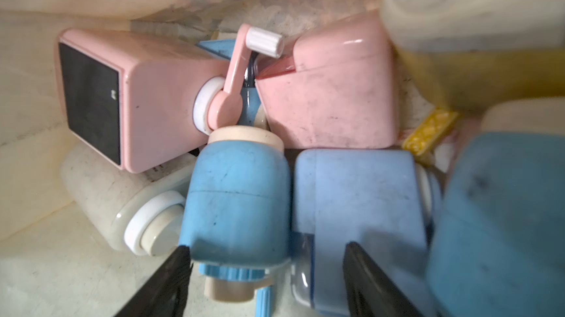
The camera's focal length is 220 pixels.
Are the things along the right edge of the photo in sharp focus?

No, they look blurry.

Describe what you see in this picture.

Several pink, blue and pale plastic objects, one with a crank handle, are packed closely together in a light-coloured container, with two dark gripper fingers at the bottom edge.

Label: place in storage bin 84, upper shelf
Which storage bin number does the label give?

The label says storage bin 84.

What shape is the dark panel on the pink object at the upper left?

The dark panel is a rectangle.

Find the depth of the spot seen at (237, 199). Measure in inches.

around 4.2 inches

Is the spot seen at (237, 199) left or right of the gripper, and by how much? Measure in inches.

left: 0.6 inches

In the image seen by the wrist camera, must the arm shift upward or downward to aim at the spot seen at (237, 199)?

up

